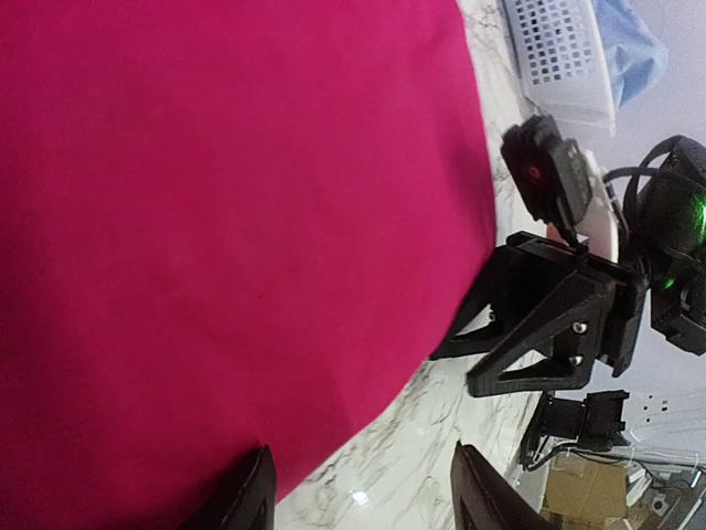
What is the fingertip distance to the white plastic basket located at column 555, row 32? Roughly is fine. Tell me briefly.
=> About 44 cm straight-line.
